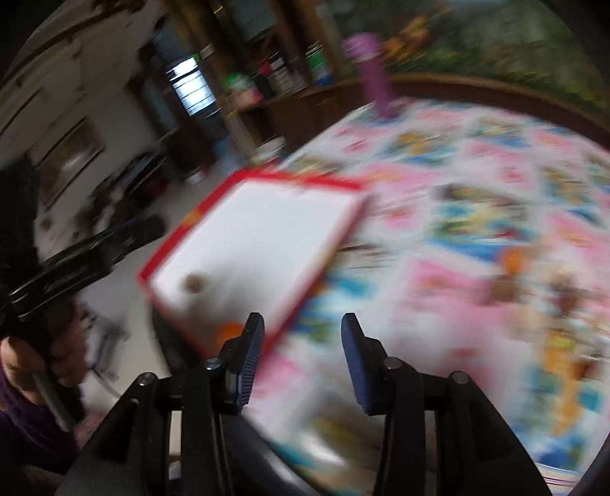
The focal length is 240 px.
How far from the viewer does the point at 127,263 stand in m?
2.309

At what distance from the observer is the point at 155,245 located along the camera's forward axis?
2.237m

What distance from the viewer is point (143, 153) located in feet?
11.050

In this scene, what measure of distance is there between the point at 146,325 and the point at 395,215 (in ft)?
6.057

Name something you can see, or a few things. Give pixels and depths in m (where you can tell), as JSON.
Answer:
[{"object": "tan fruit", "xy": [193, 283], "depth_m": 0.266}, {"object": "orange", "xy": [231, 331]}]

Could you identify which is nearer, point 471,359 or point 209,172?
point 471,359

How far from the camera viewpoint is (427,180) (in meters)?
0.271

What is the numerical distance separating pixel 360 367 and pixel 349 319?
0.109 feet

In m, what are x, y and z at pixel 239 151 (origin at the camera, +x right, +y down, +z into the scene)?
(-0.640, -1.084, 2.154)

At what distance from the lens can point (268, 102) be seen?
1.439m

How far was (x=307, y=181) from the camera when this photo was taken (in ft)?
1.058

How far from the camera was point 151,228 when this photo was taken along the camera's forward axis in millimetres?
148

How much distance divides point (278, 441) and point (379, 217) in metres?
0.246

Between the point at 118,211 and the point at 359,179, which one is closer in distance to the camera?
the point at 359,179

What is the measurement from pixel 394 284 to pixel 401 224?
0.258 feet

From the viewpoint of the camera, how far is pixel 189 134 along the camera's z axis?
115.87 inches

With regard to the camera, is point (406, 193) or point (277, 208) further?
point (277, 208)

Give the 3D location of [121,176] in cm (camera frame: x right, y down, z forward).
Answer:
(-355.9, -159.3, 338.9)
